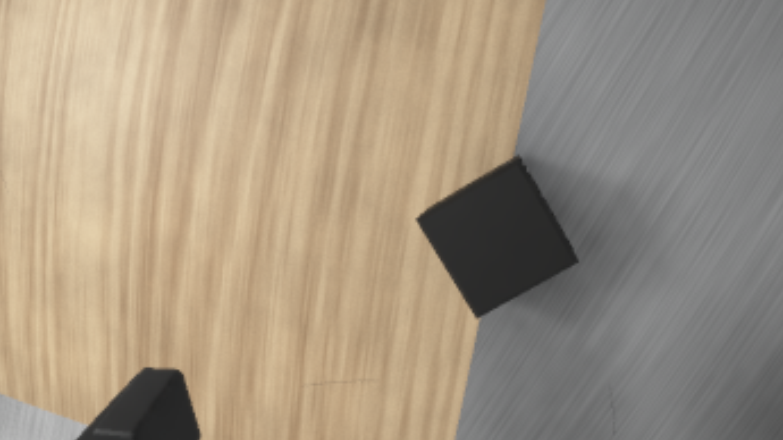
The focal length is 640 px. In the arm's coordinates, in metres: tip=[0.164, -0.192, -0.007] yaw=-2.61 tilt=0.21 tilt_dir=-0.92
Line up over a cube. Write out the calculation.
Cube: at (498, 237)
Where the gripper would land: (507, 295)
Offset right in the image ≈ -0.003 m
Offset up in the image ≈ 0.017 m
Image right, in the arm's axes = (cos(yaw), sin(yaw)) = (cos(-2.61), sin(-2.61)) = (-0.862, -0.507)
Image up, in the arm's axes = (-sin(yaw), cos(yaw)) = (0.507, -0.862)
Move = offset right × image right + offset up × image up = -0.003 × (-0.862, -0.507) + 0.017 × (0.507, -0.862) = (0.011, -0.013) m
Target = tip + move = (0.164, -0.192) + (0.011, -0.013) = (0.175, -0.205) m
Distance to move = √(0.011² + (-0.013)²) = 0.017 m
Lined up already (within 0.02 m)? 0.017 < 0.02, so yes
